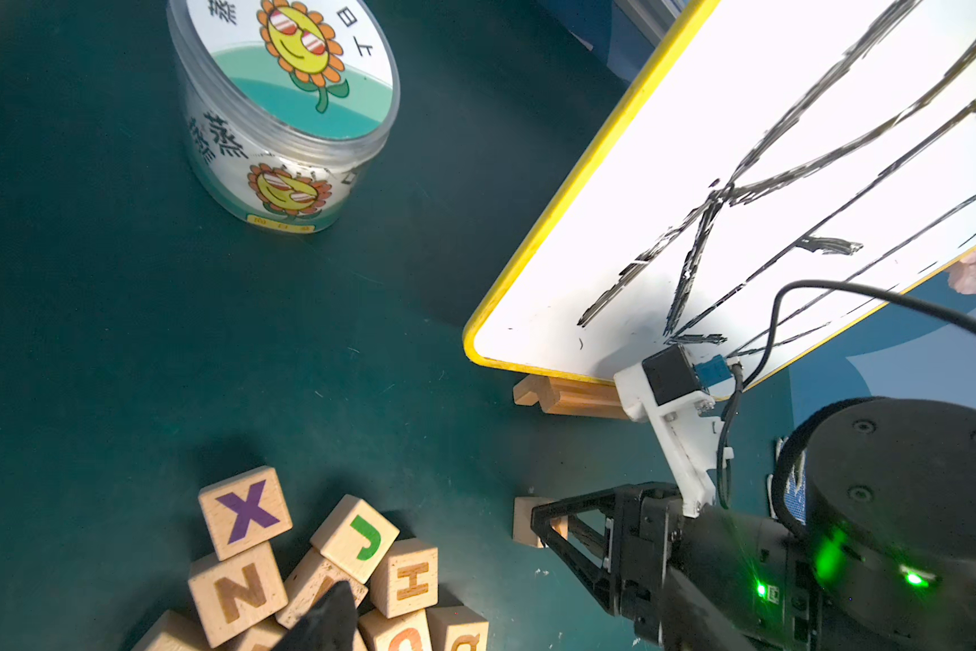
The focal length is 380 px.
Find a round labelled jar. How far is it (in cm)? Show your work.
Location: (287, 72)
Endpoints: (184, 116), (395, 116)
Apparent size = 395 - 184 = 211 px
Real size ≈ 8.8 cm
Depth = focal length * real size / apparent size = 380 * 8.8 / 211 = 15.8 cm
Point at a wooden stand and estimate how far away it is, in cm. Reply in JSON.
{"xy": [566, 397], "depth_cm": 25.4}
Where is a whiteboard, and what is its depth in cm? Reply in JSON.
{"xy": [834, 139], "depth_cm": 16.5}
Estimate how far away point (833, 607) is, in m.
0.159
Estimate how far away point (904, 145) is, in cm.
18.0
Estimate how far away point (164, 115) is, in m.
0.191
